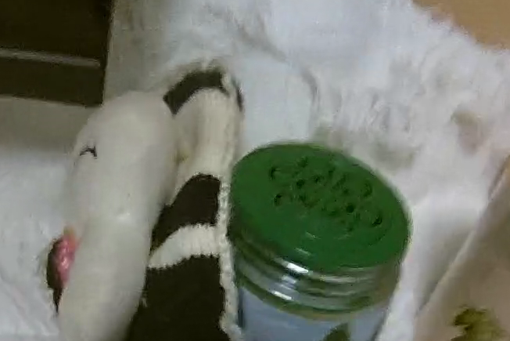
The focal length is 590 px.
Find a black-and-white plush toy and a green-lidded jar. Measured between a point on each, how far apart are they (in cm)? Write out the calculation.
Black-and-white plush toy: pixel (141, 277), depth ~ 17.8 cm
Green-lidded jar: pixel (319, 230), depth ~ 18.3 cm
Offset in the image plane ~ 5.7 cm
Depth offset = 18.3 - 17.8 = 0.5 cm
Distance = sqrt(offset in the image plane**2 + depth offset**2) = sqrt(5.7**2 + 0.5**2) = 5.7 cm
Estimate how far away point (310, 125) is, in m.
0.283
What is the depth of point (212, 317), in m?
0.169
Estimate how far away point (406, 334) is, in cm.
26.3
